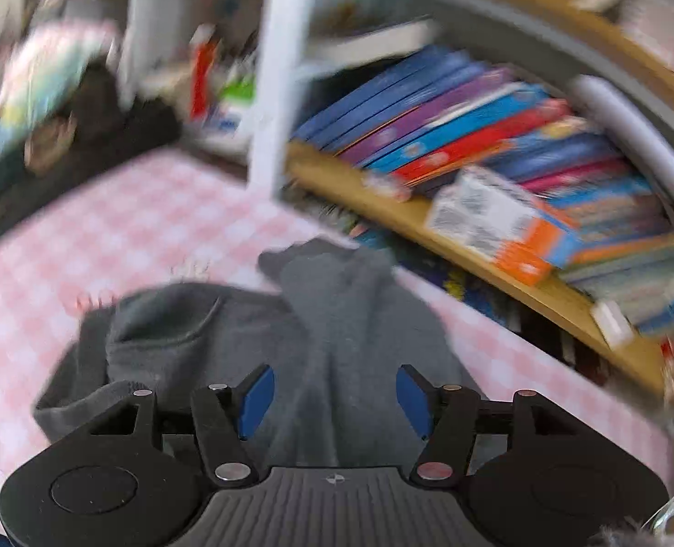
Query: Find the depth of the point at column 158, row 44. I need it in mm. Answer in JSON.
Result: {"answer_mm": 499}
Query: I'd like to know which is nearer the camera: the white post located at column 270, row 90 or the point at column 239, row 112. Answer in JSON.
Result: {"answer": "white post located at column 270, row 90"}
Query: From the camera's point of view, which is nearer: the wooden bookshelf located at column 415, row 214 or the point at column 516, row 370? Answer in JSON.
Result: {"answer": "point at column 516, row 370"}
